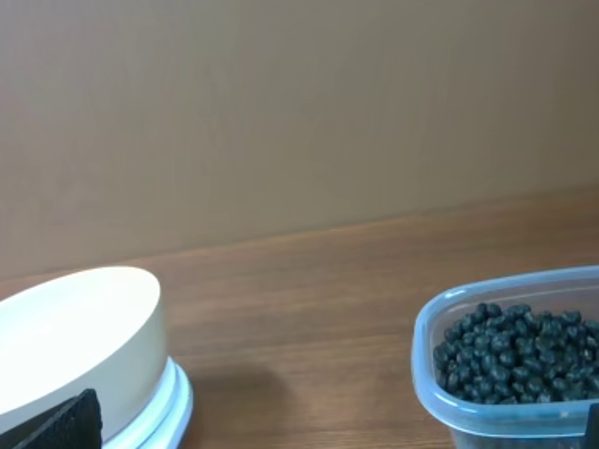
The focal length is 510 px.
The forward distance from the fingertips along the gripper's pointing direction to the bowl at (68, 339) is 0.260 meters.
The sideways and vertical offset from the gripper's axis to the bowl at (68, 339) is 0.225 meters left and 0.171 meters down.
